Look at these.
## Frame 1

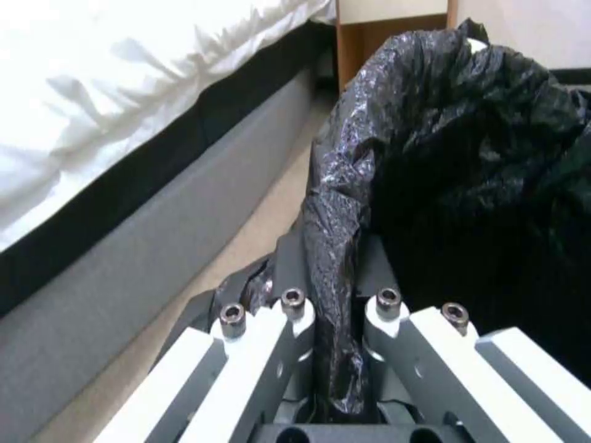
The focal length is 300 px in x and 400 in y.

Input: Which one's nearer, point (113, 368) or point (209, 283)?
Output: Point (113, 368) is nearer the lens.
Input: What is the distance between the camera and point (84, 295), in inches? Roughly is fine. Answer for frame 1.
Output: Close to 20 inches.
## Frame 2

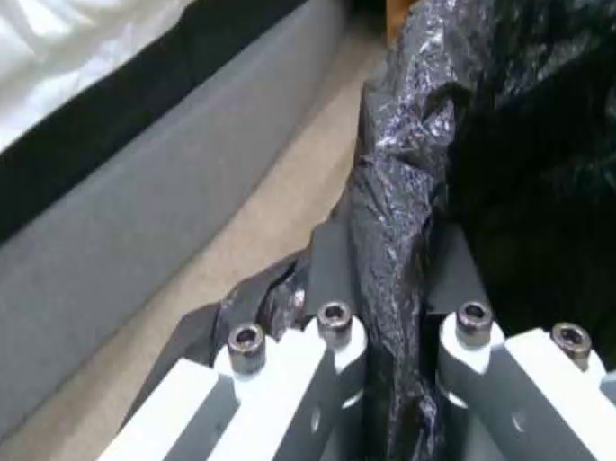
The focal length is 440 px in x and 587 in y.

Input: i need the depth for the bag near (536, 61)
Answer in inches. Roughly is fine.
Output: I'd say 6 inches.
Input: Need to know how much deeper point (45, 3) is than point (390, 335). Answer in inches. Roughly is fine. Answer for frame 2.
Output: Point (45, 3) is 14 inches farther back.
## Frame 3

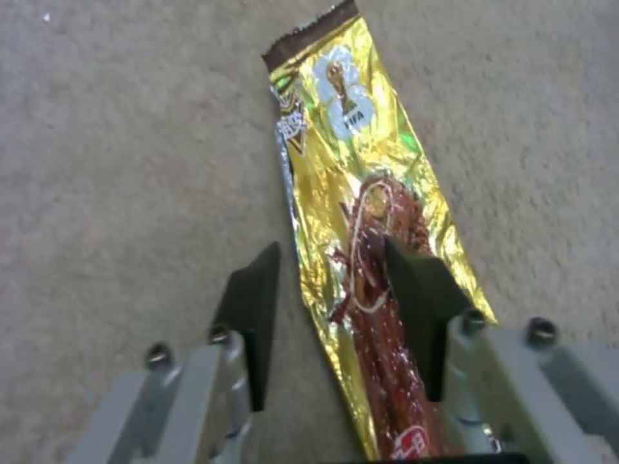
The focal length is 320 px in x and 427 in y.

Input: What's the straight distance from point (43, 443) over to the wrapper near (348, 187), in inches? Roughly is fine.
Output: Roughly 5 inches in a straight line.
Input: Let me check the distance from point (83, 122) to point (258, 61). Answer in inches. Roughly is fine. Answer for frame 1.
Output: Around 20 inches, point to point.
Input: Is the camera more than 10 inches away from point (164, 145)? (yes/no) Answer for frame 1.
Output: Yes.
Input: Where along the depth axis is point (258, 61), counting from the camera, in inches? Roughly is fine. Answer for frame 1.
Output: 33 inches or so.
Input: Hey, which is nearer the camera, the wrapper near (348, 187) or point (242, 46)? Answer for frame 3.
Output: I'd say the wrapper near (348, 187).
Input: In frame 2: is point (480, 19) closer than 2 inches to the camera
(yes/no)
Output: No.
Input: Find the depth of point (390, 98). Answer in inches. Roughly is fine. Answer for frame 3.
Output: Somewhere near 6 inches.
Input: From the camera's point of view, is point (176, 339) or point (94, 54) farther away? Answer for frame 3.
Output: The farther one is point (94, 54).
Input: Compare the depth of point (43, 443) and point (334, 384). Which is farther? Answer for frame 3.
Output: Looks like point (334, 384).
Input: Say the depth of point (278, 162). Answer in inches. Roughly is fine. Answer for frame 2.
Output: It's 37 inches away.
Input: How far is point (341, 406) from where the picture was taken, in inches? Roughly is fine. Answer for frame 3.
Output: About 5 inches.
